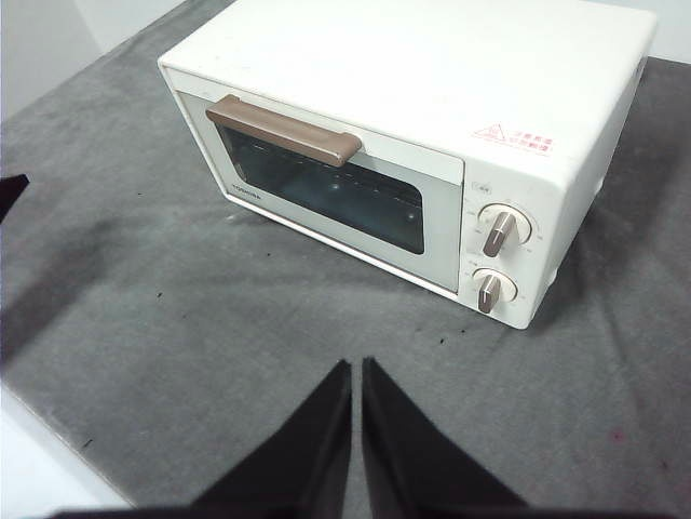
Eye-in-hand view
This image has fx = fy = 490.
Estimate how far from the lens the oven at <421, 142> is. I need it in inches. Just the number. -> 12.9
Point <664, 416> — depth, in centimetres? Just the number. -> 39.0
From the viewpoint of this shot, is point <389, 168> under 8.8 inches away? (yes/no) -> No
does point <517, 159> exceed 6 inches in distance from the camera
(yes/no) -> Yes
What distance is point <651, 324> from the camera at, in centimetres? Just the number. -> 43.8
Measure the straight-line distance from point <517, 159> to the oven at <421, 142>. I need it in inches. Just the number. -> 2.5
